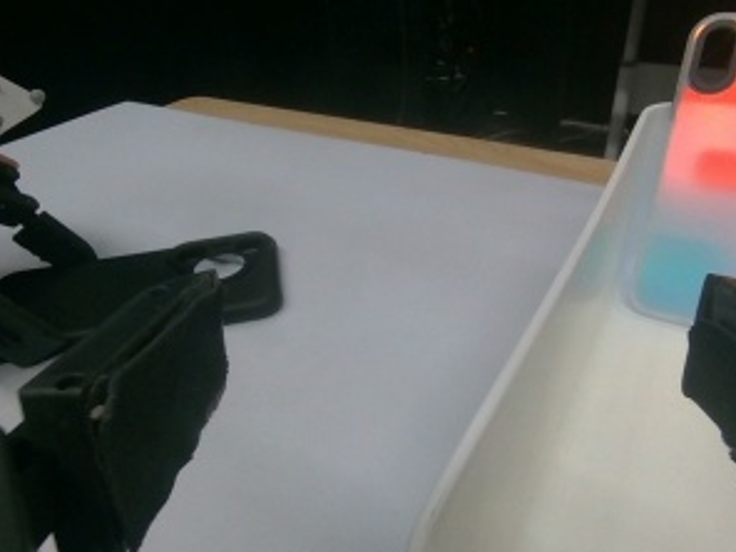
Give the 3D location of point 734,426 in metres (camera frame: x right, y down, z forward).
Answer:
(0.058, 0.024, 0.081)

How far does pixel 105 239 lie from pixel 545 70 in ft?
5.339

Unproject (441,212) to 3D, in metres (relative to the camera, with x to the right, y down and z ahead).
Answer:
(0.052, -0.045, 0.379)

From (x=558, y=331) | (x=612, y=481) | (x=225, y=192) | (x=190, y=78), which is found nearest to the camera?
(x=558, y=331)

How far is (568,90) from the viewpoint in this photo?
1619 millimetres

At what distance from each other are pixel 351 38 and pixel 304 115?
1001 millimetres

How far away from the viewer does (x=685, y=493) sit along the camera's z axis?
0.624 ft

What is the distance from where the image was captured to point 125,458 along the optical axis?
0.067 meters

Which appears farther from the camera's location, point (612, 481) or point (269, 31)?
point (269, 31)

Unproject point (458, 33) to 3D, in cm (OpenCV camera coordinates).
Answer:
(33.6, -89.3, 195.8)

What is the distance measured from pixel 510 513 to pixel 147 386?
132 millimetres

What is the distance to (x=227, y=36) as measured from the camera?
1535mm

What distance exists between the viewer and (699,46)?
24.1cm

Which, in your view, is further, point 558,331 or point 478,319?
point 478,319

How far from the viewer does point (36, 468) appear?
63 millimetres

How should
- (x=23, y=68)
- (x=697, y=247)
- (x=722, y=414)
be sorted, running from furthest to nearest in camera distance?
(x=23, y=68) > (x=697, y=247) > (x=722, y=414)

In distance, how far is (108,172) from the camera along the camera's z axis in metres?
0.478

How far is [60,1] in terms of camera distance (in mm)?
1147

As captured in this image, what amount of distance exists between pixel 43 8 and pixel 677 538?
1.365 m

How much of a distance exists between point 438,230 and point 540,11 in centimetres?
156.2

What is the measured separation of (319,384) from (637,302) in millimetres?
168

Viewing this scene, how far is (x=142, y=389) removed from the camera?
2.78 inches

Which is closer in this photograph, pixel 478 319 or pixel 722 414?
pixel 722 414
